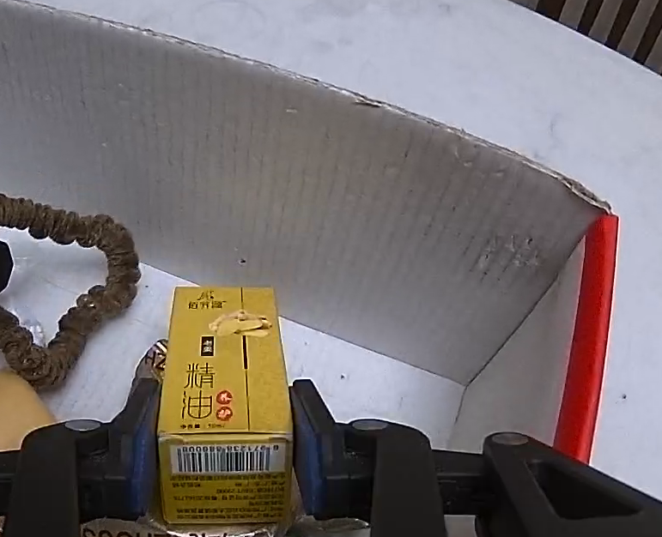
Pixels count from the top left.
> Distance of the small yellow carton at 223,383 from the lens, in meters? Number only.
0.135
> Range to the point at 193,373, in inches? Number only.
5.4
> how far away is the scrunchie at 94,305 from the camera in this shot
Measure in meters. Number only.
0.211
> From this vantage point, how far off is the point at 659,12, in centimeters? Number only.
82.8
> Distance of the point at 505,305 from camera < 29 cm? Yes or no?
yes
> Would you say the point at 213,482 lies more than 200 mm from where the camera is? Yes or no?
no
